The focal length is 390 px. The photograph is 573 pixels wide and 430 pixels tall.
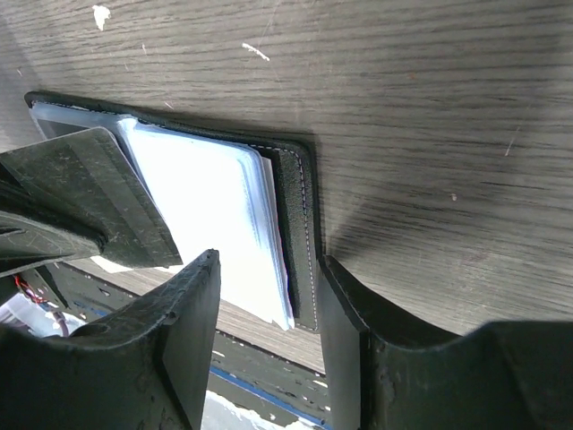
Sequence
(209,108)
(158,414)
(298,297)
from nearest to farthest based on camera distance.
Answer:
1. (158,414)
2. (209,108)
3. (298,297)

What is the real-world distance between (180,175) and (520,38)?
11.8 centimetres

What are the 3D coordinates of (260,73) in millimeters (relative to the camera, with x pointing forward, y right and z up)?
(117, -8, 43)

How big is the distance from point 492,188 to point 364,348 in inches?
2.46

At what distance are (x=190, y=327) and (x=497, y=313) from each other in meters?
0.10

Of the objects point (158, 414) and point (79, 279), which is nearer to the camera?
point (158, 414)

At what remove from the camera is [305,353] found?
21.4cm

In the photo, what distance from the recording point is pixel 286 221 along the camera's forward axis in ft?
0.47

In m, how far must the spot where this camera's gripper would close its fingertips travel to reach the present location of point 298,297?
0.03

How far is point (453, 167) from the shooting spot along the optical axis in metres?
0.10

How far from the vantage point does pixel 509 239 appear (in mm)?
110

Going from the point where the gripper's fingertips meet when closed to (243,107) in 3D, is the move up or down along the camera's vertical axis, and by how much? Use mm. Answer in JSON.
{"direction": "up", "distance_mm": 53}

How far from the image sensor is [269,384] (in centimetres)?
26.8

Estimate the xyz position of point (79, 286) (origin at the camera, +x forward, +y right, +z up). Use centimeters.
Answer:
(36.8, -20.2, -6.9)

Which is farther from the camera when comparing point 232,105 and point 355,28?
point 232,105

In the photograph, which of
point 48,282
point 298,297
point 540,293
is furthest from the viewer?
point 48,282

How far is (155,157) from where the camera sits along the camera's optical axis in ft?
0.51

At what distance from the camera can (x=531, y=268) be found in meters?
0.11

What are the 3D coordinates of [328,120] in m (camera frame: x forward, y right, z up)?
(0.115, 0.012, 0.028)

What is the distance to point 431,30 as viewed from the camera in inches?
3.44

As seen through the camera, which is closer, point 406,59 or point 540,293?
point 406,59

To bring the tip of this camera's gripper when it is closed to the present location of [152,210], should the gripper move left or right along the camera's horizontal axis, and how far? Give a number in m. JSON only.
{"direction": "left", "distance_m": 0.056}

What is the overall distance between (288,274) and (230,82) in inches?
3.13

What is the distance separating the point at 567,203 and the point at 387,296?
71 millimetres

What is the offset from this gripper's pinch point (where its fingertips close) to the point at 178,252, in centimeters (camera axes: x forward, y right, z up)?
(4.7, -4.8, -0.2)

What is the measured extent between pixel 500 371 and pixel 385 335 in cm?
3.8

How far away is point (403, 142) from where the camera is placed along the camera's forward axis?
0.353 ft
